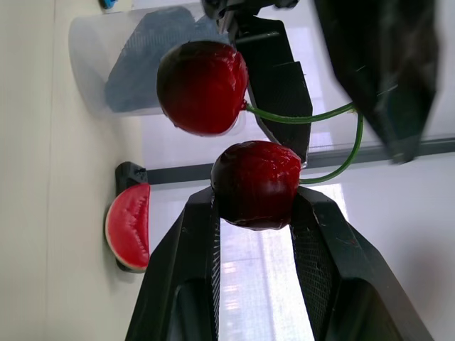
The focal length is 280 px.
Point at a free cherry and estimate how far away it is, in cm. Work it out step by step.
Location: (202, 87)
Opposite edges: (194, 134), (208, 40)
Size in the image = √((208 − 194)² + (134 − 40)²) = 95 px
True size ≈ 3.1 cm
Depth = focal length × true size ÷ size in the image = 280 × 3.1 ÷ 95 = 9.1 cm
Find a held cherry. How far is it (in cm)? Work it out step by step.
Location: (256, 183)
Opposite edges: (243, 227), (263, 140)
Size in the image = √((263 − 243)² + (227 − 140)²) = 89 px
True size ≈ 2.9 cm
Depth = focal length × true size ÷ size in the image = 280 × 2.9 ÷ 89 = 9.1 cm
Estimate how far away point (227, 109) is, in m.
0.094
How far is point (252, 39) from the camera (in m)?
0.131
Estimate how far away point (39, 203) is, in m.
0.281
